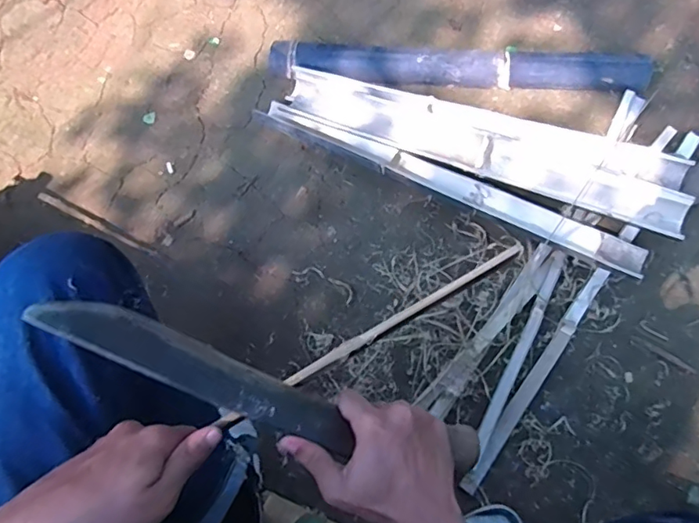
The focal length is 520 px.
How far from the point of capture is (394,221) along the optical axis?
3.810 ft

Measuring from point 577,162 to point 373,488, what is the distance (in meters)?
0.92

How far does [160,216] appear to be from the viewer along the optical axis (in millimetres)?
1230

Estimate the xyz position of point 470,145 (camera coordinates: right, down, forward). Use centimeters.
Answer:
(26.8, -25.3, 112.4)

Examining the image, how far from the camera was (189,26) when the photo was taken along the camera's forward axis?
1468mm

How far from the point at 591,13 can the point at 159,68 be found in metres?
1.14

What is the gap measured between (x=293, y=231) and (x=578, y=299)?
2.042 ft

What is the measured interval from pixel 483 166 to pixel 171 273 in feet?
2.33

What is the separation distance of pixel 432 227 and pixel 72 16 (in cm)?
117.2

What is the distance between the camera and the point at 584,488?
0.91 m

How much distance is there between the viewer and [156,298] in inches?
45.39

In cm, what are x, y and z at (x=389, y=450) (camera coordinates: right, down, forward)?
(3.0, 13.8, 38.1)

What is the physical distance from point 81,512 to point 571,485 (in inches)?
33.37

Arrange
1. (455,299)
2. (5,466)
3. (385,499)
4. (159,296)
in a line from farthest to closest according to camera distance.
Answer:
1. (159,296)
2. (455,299)
3. (5,466)
4. (385,499)

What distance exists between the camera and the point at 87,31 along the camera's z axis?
4.895 feet

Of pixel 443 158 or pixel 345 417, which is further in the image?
pixel 443 158

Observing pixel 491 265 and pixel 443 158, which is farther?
pixel 443 158

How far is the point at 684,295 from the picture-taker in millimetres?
1004

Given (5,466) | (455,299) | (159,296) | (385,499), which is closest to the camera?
(385,499)

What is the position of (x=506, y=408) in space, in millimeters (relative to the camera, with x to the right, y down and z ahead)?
(296, 275, 959)

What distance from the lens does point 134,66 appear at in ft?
4.67

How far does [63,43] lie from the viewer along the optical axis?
4.842 feet
